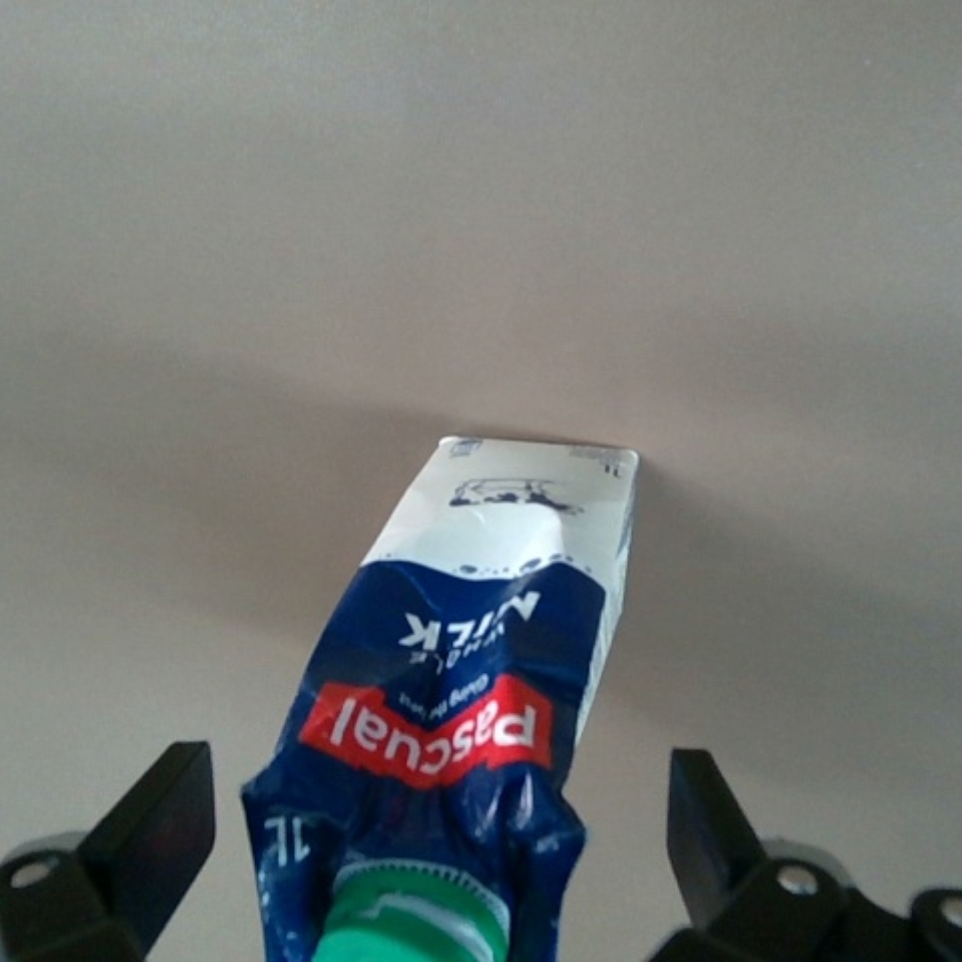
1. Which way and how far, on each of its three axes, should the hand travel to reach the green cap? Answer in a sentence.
The green cap is 0.005 m left, 0.000 m down and 0.046 m back.
